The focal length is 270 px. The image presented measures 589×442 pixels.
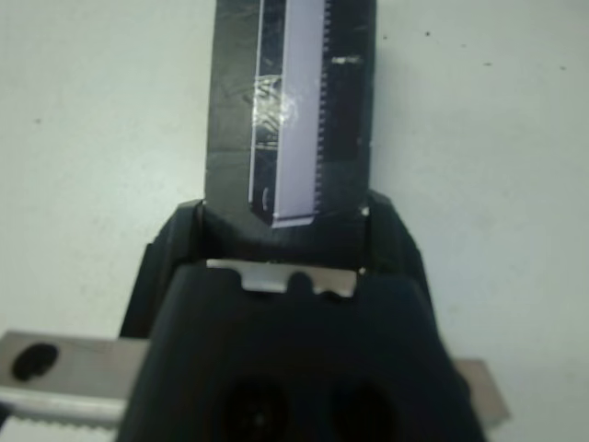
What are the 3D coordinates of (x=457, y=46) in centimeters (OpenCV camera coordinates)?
(9.8, -9.6, 14.6)

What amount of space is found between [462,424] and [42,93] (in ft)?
0.827

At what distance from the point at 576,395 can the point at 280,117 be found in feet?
0.565

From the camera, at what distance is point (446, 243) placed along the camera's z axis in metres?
0.129

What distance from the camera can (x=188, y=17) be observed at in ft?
0.562

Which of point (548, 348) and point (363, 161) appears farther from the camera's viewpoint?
point (548, 348)

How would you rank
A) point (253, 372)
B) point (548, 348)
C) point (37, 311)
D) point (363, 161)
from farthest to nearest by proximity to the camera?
1. point (37, 311)
2. point (548, 348)
3. point (363, 161)
4. point (253, 372)

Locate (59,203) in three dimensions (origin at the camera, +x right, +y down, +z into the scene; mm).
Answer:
(-126, -11, 155)

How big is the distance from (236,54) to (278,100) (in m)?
0.024

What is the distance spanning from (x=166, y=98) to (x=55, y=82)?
82mm

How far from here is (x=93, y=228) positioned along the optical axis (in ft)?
0.490

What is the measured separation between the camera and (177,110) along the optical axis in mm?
159

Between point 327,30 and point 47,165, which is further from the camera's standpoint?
point 47,165

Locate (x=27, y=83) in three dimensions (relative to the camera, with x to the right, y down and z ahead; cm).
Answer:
(-16.9, -9.4, 17.7)

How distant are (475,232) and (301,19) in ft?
0.392

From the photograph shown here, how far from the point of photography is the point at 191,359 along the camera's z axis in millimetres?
43

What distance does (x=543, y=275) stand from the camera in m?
0.122

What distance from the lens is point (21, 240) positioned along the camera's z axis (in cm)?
15.3

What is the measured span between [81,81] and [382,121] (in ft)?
0.611

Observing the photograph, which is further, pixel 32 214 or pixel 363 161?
pixel 32 214

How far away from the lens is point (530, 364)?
0.115 m

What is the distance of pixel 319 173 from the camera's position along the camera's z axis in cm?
9.4

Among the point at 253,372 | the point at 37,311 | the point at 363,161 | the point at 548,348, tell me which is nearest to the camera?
the point at 253,372
